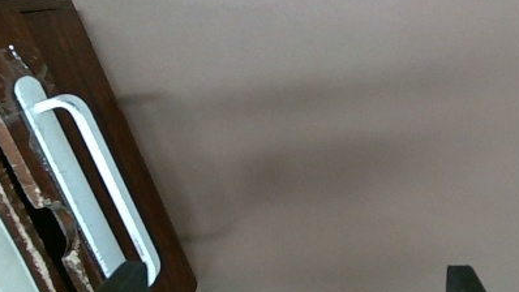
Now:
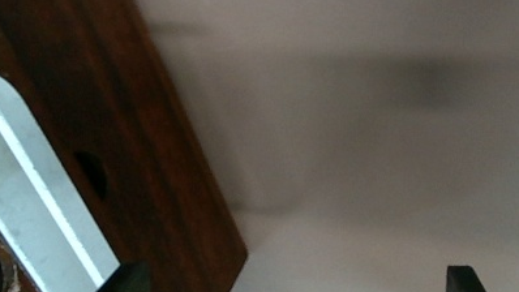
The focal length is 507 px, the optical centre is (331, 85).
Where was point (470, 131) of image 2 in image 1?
[345, 131]
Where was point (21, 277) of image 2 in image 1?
[79, 234]
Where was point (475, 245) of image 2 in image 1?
[365, 218]
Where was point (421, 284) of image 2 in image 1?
[335, 265]
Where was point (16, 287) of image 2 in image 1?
[77, 240]
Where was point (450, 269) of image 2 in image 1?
on the gripper
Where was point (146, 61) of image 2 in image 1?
[120, 122]
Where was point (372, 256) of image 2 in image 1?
[296, 251]
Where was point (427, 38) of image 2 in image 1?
[309, 74]
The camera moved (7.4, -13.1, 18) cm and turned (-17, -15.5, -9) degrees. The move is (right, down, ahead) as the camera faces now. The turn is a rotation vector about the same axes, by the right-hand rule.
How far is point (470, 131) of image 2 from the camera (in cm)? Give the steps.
Match in image 1: (345, 131)
Lens distortion: small
With the camera's turn undone = (345, 131) rotated by (17, 15.5, 9) degrees = (493, -10)
Disparity in y = -10 − 131 = -141 px
Pixels from centre = -10 − 85 = -95 px
Depth = (focal length × move down − pixels from centre × move ahead) / disparity = (507 × (-13.1) − (-95) × 18) / (-141) = (-6641.7 − (-1710)) / (-141) = -4931.7 / (-141) = 35.0 cm
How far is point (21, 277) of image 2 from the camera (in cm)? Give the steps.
Match in image 1: (79, 234)
Lens distortion: small
With the camera's turn undone = (79, 234) rotated by (17, 15.5, 9) degrees = (232, 47)
Disparity in y = 47 − 277 = -230 px
Pixels from centre = 47 − 85 = -38 px
Depth = (focal length × move down − pixels from centre × move ahead) / disparity = (507 × (-13.1) − (-38) × 18) / (-230) = (-6641.7 − (-684)) / (-230) = -5957.7 / (-230) = 25.9 cm
